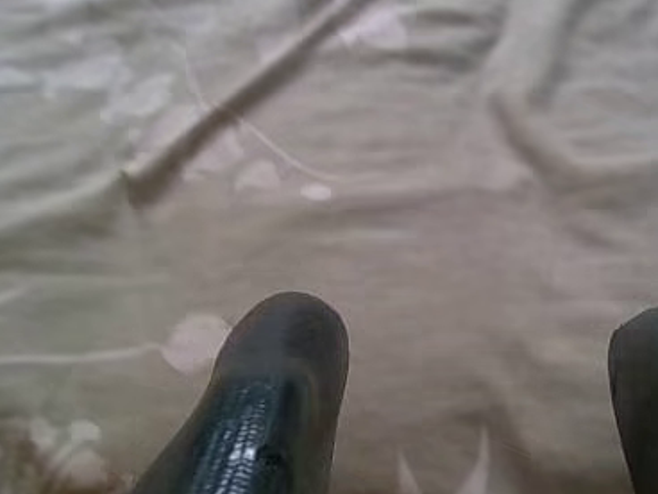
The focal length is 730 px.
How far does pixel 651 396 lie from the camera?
0.268 feet

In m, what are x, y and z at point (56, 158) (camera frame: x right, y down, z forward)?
(-0.098, -0.031, 0.278)

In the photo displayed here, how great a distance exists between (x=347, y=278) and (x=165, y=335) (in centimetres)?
6.2

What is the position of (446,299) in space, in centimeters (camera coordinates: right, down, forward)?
(3.9, 1.8, 23.6)

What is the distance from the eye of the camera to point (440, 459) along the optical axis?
0.702ft

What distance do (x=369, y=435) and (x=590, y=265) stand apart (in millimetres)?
95

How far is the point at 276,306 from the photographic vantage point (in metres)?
0.099

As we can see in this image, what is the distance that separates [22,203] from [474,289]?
0.160 metres

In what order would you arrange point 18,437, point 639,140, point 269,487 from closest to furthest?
point 269,487, point 18,437, point 639,140

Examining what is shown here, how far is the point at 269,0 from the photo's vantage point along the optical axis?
31.4 centimetres

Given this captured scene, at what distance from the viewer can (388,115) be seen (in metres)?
0.280

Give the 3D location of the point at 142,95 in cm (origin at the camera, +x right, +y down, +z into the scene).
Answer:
(-7.1, -5.7, 29.2)

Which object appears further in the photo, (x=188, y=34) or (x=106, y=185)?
(x=188, y=34)

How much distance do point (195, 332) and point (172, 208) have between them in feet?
0.162

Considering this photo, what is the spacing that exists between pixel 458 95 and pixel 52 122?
153mm

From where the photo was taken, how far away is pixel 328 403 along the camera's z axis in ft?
0.281

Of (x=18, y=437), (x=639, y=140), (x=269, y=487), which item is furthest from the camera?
(x=639, y=140)

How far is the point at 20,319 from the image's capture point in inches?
9.70

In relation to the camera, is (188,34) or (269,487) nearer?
(269,487)

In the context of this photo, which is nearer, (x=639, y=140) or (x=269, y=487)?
(x=269, y=487)

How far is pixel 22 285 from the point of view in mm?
253

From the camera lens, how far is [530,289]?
23.6 centimetres

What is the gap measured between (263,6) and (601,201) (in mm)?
161
